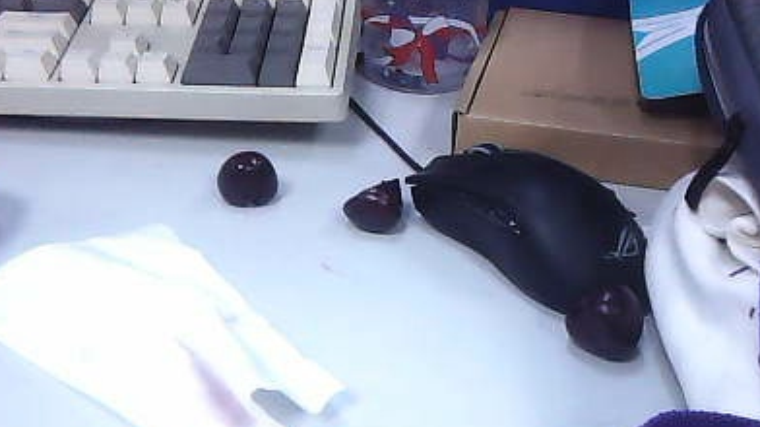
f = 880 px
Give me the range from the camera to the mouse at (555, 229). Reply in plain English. From where the picture was taken, the mouse at (555, 229) is about 36.4cm away.
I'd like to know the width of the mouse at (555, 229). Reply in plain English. A grasp on the mouse at (555, 229) requires a jaw opening of about 5.5cm.
